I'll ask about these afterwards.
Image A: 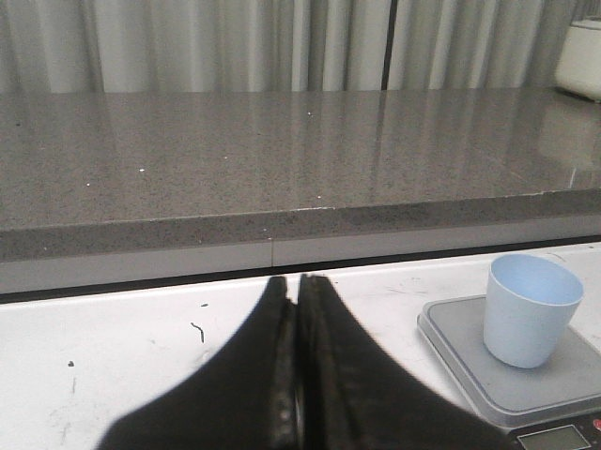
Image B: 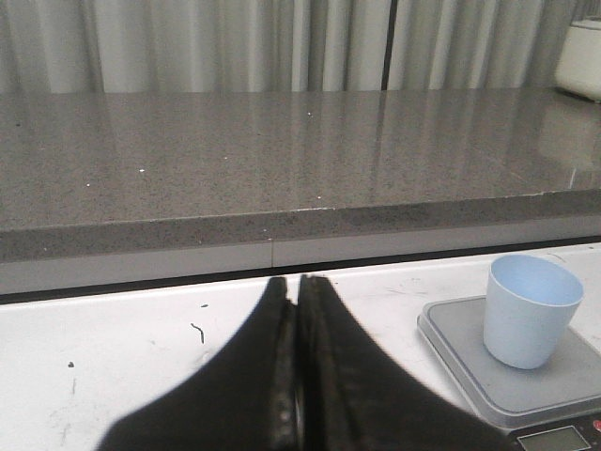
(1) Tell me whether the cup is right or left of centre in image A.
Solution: right
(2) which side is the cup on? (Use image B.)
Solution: right
